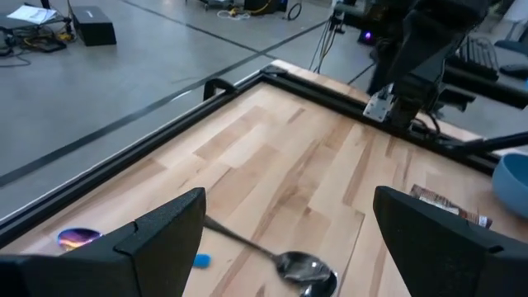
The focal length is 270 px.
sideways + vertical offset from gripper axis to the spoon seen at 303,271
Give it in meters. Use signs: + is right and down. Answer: [0.034, 0.192]
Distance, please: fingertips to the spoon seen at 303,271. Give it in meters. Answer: 0.251
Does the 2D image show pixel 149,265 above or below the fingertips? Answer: below
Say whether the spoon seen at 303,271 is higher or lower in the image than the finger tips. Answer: lower
